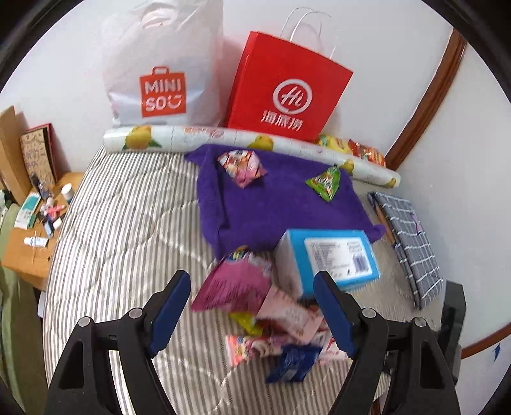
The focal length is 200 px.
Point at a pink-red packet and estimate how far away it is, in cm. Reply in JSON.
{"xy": [241, 166], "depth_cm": 32.3}
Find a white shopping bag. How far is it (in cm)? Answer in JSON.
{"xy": [163, 73], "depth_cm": 23.9}
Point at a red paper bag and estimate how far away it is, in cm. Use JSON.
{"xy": [284, 93], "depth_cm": 33.5}
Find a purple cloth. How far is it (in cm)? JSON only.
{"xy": [274, 207], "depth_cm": 34.7}
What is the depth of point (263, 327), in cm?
20.6
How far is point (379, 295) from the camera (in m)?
0.301
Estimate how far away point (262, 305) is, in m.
0.206
